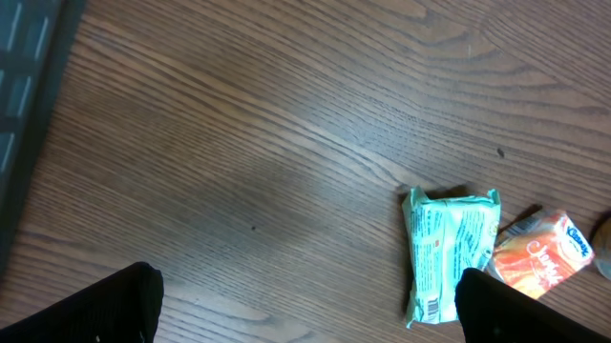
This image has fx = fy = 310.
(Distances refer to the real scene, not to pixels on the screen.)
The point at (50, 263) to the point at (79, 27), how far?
186 millimetres
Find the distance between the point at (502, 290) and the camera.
76 millimetres
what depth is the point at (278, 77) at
243 millimetres
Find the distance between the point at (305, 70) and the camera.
244 millimetres
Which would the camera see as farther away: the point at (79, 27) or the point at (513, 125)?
the point at (513, 125)
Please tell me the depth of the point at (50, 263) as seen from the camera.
245 millimetres
